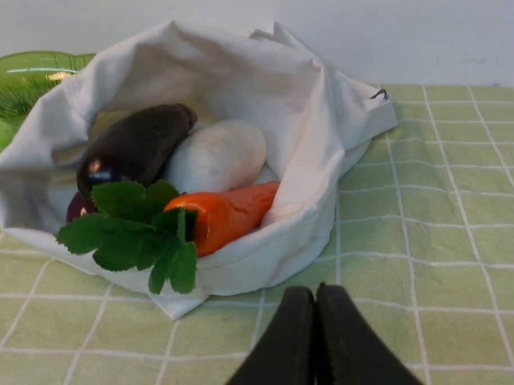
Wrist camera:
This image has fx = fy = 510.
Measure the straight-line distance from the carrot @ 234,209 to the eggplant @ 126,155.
around 7.1 centimetres

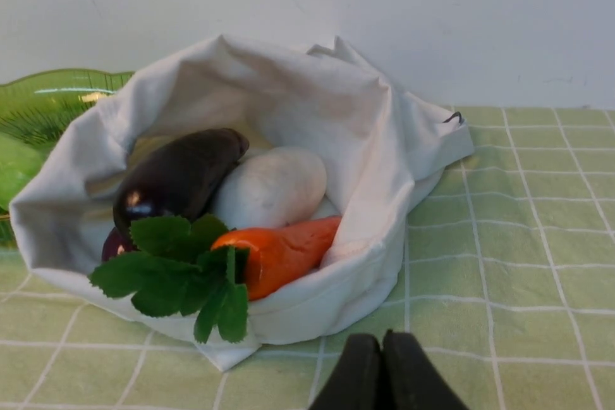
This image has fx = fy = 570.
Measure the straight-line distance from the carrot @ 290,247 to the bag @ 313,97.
around 11.6 centimetres

